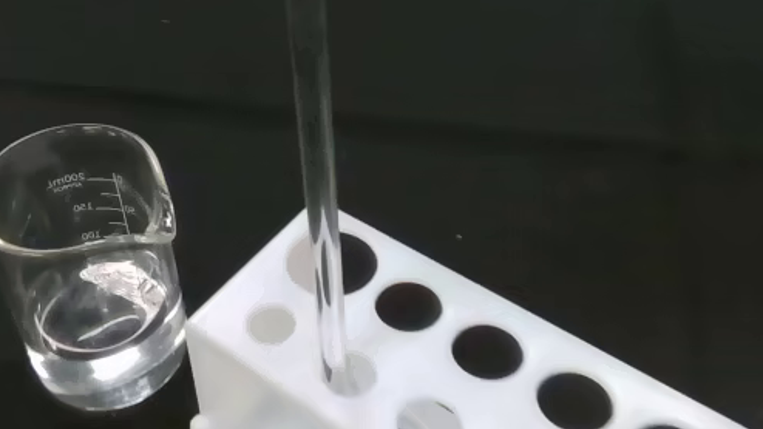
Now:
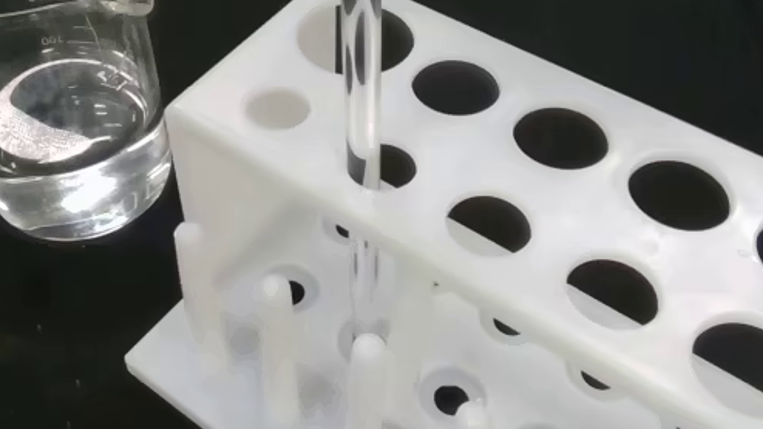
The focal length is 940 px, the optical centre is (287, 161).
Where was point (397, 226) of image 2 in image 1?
[359, 426]
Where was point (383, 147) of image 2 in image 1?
[350, 356]
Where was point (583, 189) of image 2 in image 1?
[501, 395]
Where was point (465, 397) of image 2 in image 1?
out of view
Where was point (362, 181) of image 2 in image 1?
[333, 387]
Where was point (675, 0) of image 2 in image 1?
[614, 193]
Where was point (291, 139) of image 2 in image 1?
[280, 351]
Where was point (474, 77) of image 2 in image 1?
[425, 295]
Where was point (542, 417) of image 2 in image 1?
out of view
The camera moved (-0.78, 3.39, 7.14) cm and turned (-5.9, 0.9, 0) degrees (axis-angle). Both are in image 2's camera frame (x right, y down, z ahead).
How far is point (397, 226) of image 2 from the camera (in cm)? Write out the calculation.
Match in image 1: (359, 426)
Lens distortion: small
With the camera's turn undone = (359, 426) rotated by (5.9, -0.9, 0) degrees = (343, 324)
Disparity in y = 324 - 226 = 98 px
Pixels from centre = 324 - 161 = 163 px
Depth = (focal length * move down - pixels from centre * move ahead) / disparity = (940 * 3.39 - 163 * 7.14) / 98 = (3186.6 - 1163.82) / 98 = 2022.78 / 98 = 20.6 cm
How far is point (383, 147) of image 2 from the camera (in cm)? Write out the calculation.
Match in image 1: (350, 356)
Lens distortion: small
With the camera's turn undone = (350, 356) rotated by (5.9, -0.9, 0) degrees = (334, 257)
Disparity in y = 257 - 147 = 110 px
Pixels from centre = 257 - 161 = 96 px
Depth = (focal length * move down - pixels from centre * move ahead) / disparity = (940 * 3.39 - 96 * 7.14) / 110 = (3186.6 - 685.44) / 110 = 2501.16 / 110 = 22.7 cm
